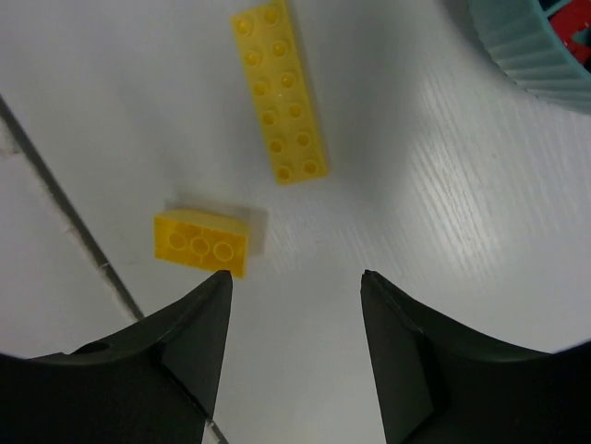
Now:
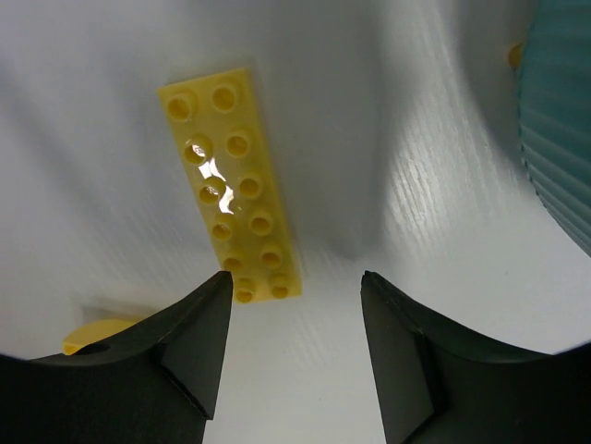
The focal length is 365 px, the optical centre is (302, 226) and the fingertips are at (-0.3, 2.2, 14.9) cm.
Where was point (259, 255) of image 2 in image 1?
[294, 138]
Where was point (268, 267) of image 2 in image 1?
[301, 148]
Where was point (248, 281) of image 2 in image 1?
[287, 162]
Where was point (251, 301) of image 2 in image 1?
[288, 178]
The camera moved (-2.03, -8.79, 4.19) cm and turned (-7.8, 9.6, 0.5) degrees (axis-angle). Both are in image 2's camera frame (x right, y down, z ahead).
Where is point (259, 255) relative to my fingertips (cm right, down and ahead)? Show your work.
Same point in image 1: (294, 138)
Lens distortion: small
With the camera's turn undone = (294, 138) rotated by (7.8, -9.6, -0.5) degrees = (229, 81)
Disparity in y = 81 - 255 = -174 px
Pixels from centre = 81 - 226 = -145 px
Depth = (focal length * move down - pixels from centre * move ahead) / disparity = (365 * (-8.79) - (-145) * 4.19) / (-174) = (-3208.35 - (-607.55)) / (-174) = -2600.8 / (-174) = 14.9 cm
Right of the camera = (x - centre x) * depth / focal length = (259 - 302) * 14.9 / 365 = -1.8 cm
Down from the camera = (y - centre y) * depth / focal length = (255 - 226) * 14.9 / 365 = 1.2 cm
Offset = (right, down, depth) - fingertips = (-1.8, 1.2, 14.9) - (-0.3, 2.2, 14.9) = (-1.5, -1.0, 0.0) cm
Would closing now pinch that exact spot? maybe
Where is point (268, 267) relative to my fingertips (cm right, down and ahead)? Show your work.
Same point in image 1: (301, 148)
Lens distortion: small
With the camera's turn undone = (301, 148) rotated by (7.8, -9.6, -0.5) degrees = (237, 93)
Disparity in y = 93 - 267 = -174 px
Pixels from centre = 93 - 226 = -133 px
Depth = (focal length * move down - pixels from centre * move ahead) / disparity = (365 * (-8.79) - (-133) * 4.19) / (-174) = (-3208.35 - (-557.27)) / (-174) = -2651.08 / (-174) = 15.2 cm
Right of the camera = (x - centre x) * depth / focal length = (268 - 302) * 15.2 / 365 = -1.4 cm
Down from the camera = (y - centre y) * depth / focal length = (267 - 226) * 15.2 / 365 = 1.7 cm
Offset = (right, down, depth) - fingertips = (-1.4, 1.7, 15.2) - (-0.3, 2.2, 14.9) = (-1.1, -0.5, 0.3) cm
Would closing now pinch that exact spot? maybe
